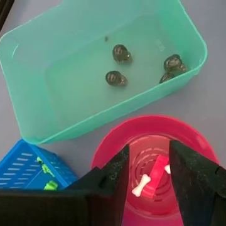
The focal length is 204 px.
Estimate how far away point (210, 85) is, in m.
0.23
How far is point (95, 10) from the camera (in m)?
0.23
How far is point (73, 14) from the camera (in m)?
0.22
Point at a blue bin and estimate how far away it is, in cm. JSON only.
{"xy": [26, 169], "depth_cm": 23.1}
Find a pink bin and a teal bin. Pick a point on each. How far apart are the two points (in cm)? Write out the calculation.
Pink bin: at (198, 141), depth ≈ 18.4 cm
Teal bin: at (23, 75), depth ≈ 23.3 cm
Difference across the image ≈ 19.7 cm
Depth difference = 23.3 - 18.4 = 4.9 cm
Distance = √(difference across the image² + depth difference²) = √(19.7² + 4.9²) = 20.3 cm
